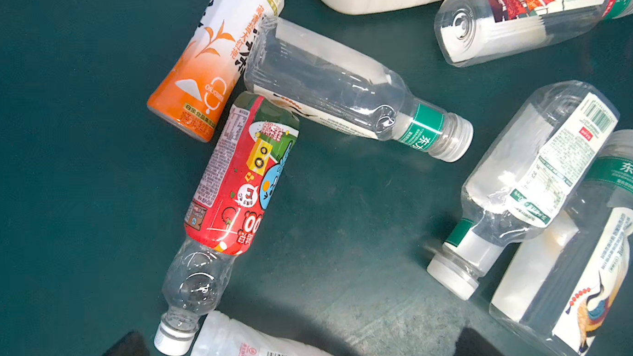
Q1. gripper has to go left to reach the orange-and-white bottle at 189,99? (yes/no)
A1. Yes.

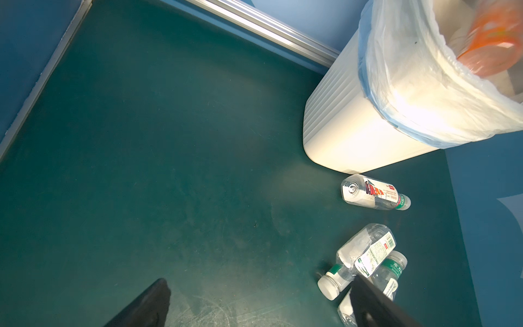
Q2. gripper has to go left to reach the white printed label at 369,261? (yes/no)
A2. No.

